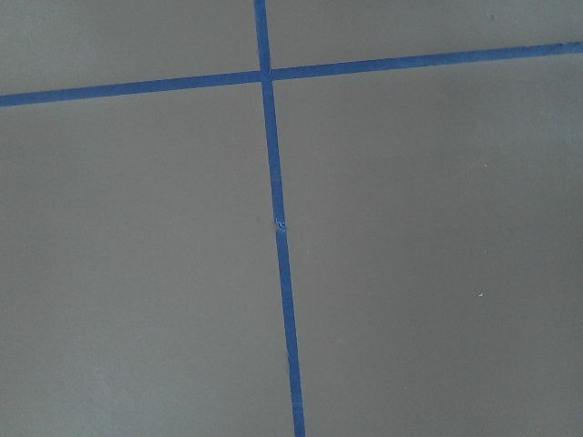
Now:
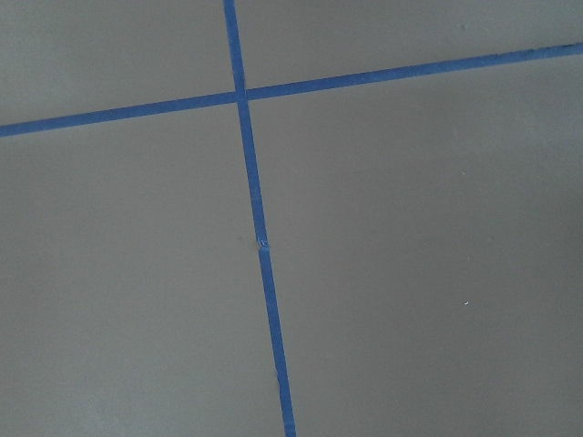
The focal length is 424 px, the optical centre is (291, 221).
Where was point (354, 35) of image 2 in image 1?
[383, 19]
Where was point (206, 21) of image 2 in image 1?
out of view
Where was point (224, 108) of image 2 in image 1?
[247, 87]
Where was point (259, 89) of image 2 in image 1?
[284, 70]
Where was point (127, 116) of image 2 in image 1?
[150, 90]
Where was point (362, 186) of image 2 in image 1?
[382, 172]
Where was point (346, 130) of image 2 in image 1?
[370, 116]
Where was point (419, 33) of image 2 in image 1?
[448, 20]
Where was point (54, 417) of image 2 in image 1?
[64, 387]
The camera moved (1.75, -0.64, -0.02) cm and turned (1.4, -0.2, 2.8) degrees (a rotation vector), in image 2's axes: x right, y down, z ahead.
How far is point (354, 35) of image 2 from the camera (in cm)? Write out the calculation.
Match in image 1: (383, 19)
Lens distortion: small
With the camera's turn undone = (383, 19) rotated by (-1.4, 0.2, -2.8) degrees = (374, 27)
Disparity in x = 374 − 354 = 20 px
Pixels from centre = 374 − 291 = 83 px
Depth = (focal length × move right − pixels from centre × move ahead) ÷ disparity = (424 × 1.75 − 83 × (-0.02)) ÷ 20 = (742 − (-1.66)) ÷ 20 = 743.66 ÷ 20 = 37.2 cm
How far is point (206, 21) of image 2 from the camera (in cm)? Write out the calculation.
Match in image 1: out of view, so can't triangulate
Estimated depth ≈ 38.0 cm
